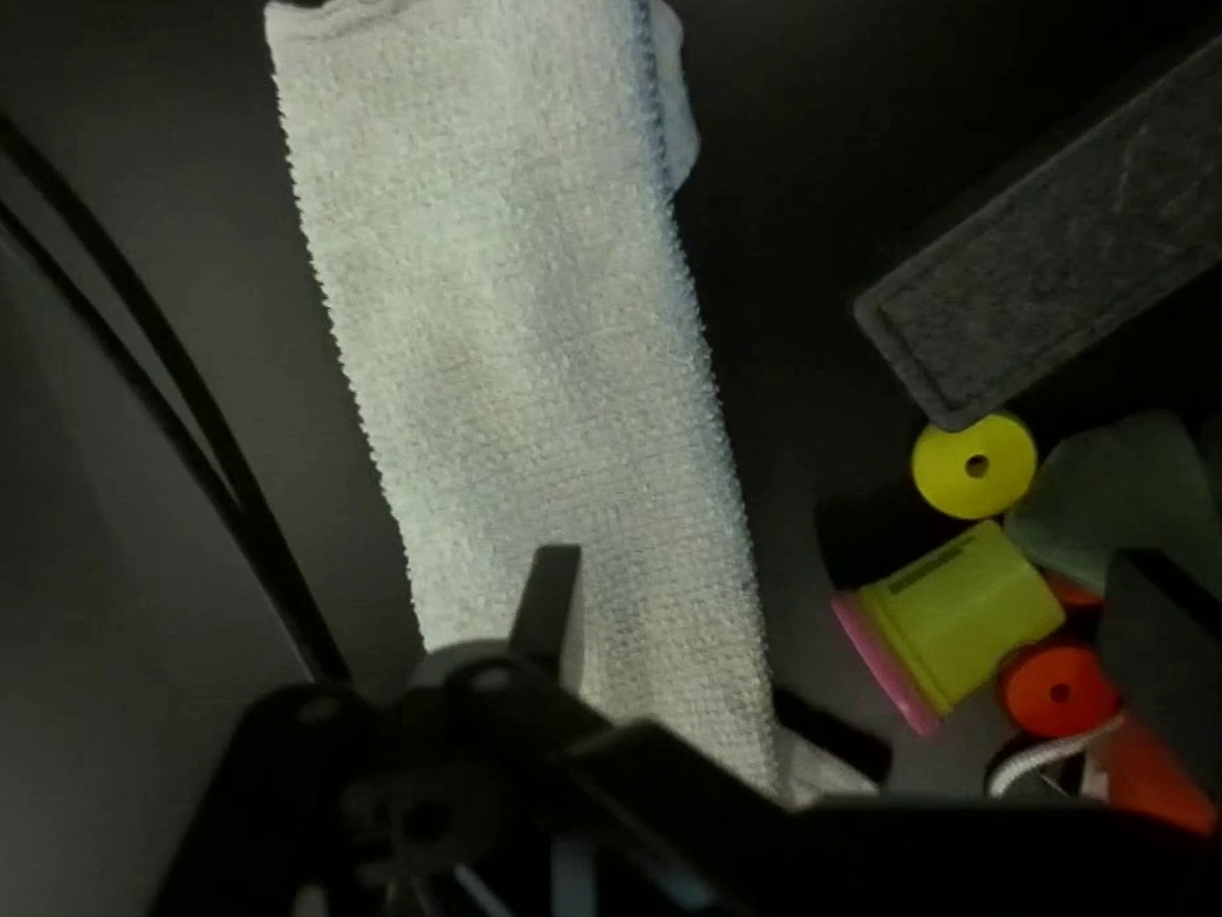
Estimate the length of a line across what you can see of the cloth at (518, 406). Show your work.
True size ≈ 10.7 cm
Edge pixels: (370, 444), (709, 358)
Size in pixels = √((709 - 370)² + (444 - 358)²) = 350 px
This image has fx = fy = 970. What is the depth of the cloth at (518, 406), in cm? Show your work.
Distance = focal length · true size / size in pixels = 970 · 10.7 / 350 = 29.7 cm
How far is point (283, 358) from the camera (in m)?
0.31
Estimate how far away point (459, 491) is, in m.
0.29
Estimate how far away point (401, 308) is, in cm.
28.2
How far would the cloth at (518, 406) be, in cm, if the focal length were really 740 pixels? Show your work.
Distance = focal length · true size / size in pixels = 740 · 10.7 / 350 = 22.6 cm
